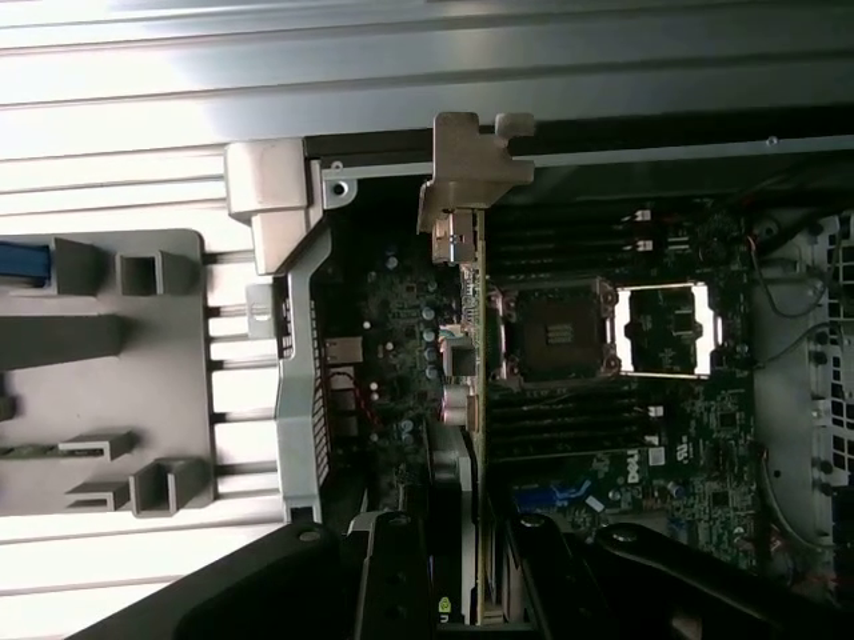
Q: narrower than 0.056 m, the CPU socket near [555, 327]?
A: Nope.
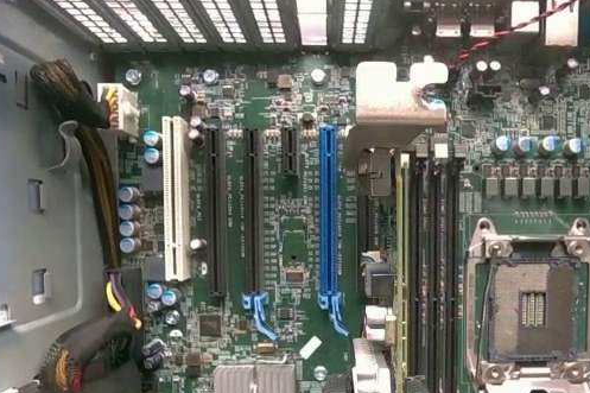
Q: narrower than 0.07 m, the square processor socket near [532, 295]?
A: Yep.
